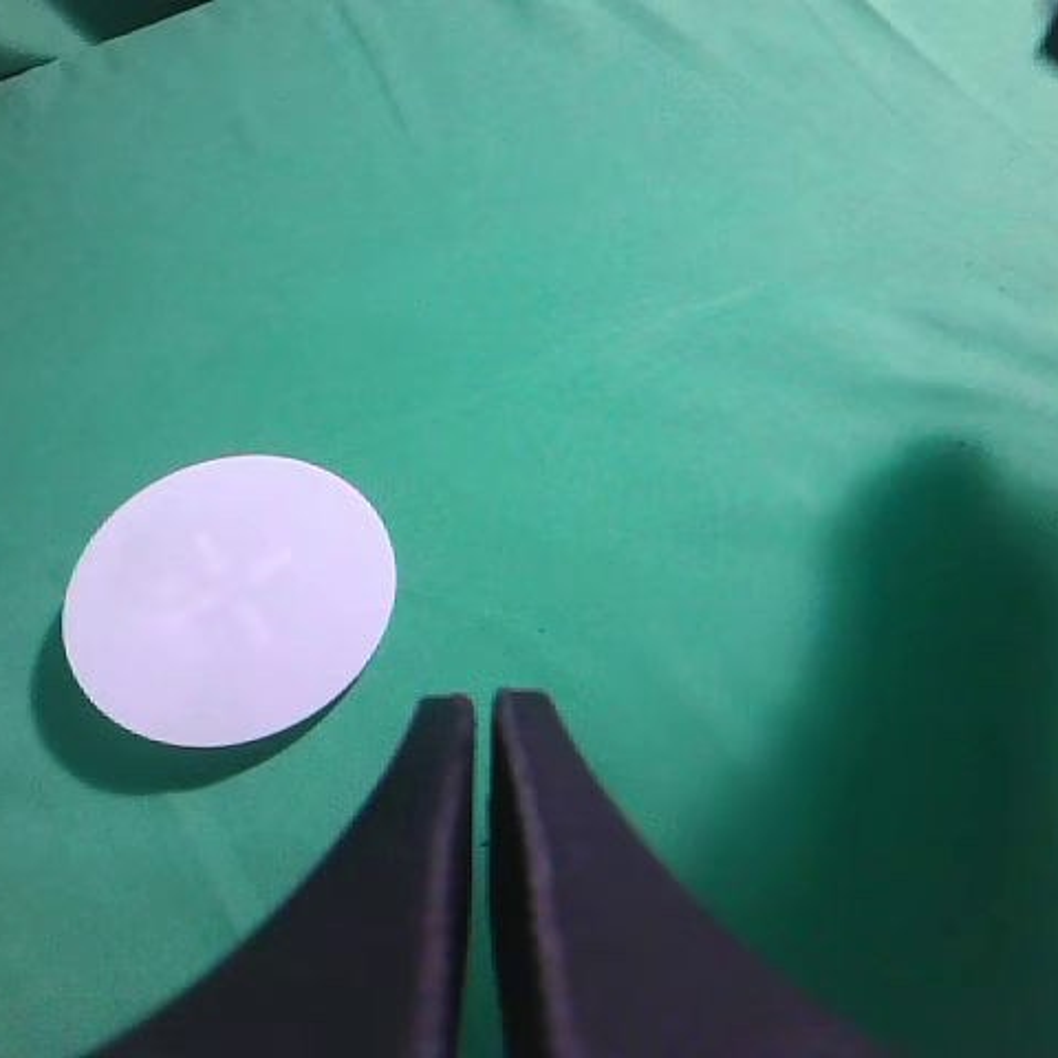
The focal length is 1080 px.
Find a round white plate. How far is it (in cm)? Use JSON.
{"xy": [230, 600], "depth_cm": 38.4}
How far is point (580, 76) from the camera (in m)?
0.525
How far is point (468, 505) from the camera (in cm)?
39.6
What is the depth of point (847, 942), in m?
0.291
